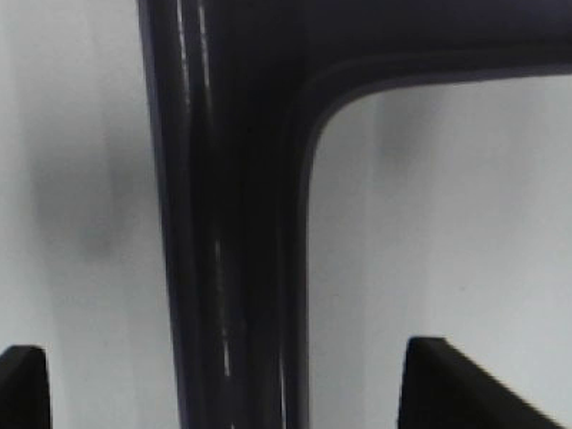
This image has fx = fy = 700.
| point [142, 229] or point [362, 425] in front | Point [142, 229]. |
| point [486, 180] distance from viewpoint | 0.17 meters. |
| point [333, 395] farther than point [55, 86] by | 0.03 meters. |
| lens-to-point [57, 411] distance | 0.18 meters. |
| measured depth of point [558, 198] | 0.17 meters. |
